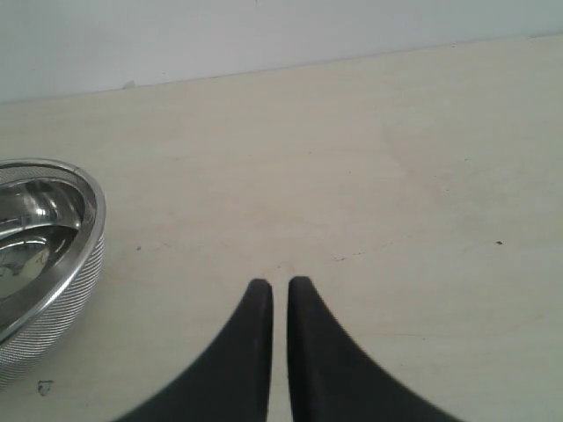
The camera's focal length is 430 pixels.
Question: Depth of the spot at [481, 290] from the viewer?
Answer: 0.311 m

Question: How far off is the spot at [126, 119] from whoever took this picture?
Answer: 0.597 m

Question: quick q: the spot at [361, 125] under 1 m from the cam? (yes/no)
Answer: Yes

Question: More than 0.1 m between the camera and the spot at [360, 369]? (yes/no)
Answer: No

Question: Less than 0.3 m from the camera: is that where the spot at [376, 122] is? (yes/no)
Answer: No

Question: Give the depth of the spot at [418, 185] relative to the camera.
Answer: 0.410 m

